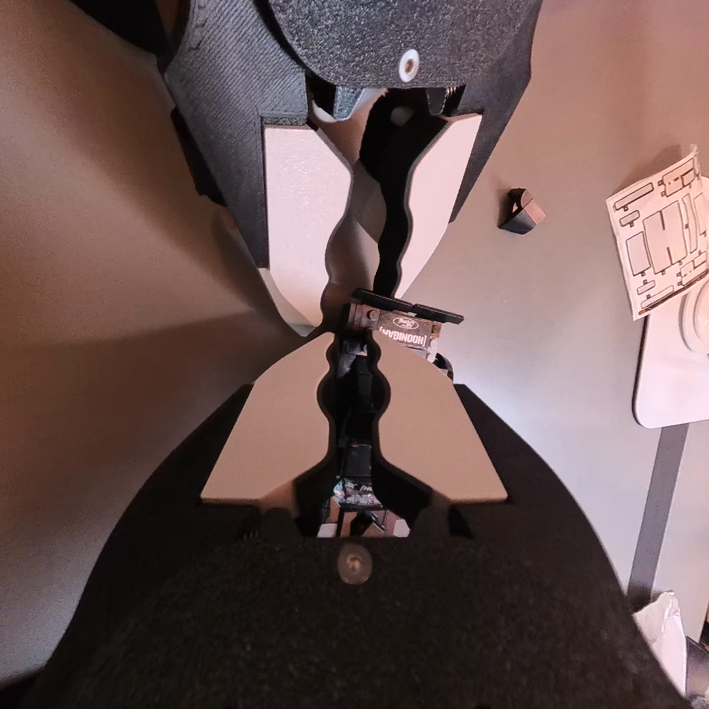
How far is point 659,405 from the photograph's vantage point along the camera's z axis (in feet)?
0.936

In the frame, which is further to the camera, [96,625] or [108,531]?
[108,531]

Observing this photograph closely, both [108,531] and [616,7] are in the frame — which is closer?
[108,531]

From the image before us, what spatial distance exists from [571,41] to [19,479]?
0.401m

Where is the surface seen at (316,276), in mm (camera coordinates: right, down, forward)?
(-14, -29, 112)

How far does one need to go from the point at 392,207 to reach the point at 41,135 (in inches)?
5.69

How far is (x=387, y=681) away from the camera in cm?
3.8

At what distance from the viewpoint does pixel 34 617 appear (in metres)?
0.140

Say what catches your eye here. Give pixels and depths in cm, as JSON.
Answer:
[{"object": "sticker sheet", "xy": [660, 230], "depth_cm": 23.9}]

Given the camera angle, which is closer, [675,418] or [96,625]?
[96,625]

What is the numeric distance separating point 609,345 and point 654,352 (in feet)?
0.190

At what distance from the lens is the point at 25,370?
127 millimetres

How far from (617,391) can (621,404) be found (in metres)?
0.016

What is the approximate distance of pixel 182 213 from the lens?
5.50 inches

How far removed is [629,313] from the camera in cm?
25.7

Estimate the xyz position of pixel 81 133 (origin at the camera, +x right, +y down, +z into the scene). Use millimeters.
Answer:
(-114, -92, 124)

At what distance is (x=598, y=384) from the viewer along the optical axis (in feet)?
0.839

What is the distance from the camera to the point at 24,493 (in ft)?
0.435
